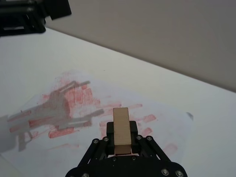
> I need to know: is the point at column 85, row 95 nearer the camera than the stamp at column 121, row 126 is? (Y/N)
N
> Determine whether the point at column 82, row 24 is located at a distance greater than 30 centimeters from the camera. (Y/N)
Y
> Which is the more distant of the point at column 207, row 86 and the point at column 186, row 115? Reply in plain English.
The farther one is the point at column 207, row 86.
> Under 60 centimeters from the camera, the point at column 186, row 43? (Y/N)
Y
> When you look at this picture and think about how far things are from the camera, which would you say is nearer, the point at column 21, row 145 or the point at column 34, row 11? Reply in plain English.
The nearer one is the point at column 34, row 11.
